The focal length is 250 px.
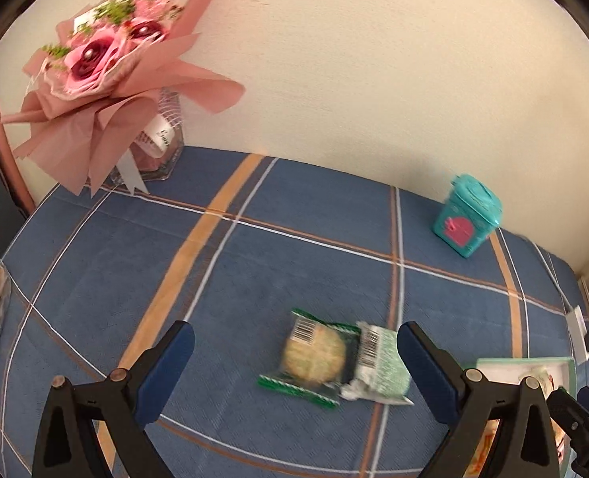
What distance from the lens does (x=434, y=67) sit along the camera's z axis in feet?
0.734

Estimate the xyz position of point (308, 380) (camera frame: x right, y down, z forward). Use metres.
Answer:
(0.011, 0.109, 0.166)

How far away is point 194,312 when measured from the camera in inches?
8.19

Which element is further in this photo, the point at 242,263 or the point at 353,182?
the point at 353,182

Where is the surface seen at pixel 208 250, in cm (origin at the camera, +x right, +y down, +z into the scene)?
(-9.3, 1.2, 25.3)

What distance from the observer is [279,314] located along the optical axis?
0.216m

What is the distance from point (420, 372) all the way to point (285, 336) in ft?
0.473

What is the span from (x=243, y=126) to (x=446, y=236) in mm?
345

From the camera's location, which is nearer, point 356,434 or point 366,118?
point 356,434

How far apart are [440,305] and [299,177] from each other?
25.5 centimetres

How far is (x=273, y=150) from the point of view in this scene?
1.236 feet

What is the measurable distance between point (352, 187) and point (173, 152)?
0.294 metres

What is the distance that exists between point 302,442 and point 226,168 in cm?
35.8

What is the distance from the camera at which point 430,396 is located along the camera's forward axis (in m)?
0.066

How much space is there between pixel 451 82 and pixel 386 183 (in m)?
0.199

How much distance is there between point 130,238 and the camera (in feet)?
0.833

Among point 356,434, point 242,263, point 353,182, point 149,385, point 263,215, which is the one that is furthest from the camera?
point 353,182

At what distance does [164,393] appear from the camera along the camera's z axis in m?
0.065

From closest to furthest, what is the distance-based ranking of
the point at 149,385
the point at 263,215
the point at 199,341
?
the point at 149,385 → the point at 199,341 → the point at 263,215

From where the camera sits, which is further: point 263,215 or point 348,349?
point 263,215

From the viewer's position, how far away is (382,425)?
15.5 cm

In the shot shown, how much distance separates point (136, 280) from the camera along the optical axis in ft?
0.722

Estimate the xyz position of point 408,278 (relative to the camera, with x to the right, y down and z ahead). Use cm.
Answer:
(12.9, 4.3, 25.2)
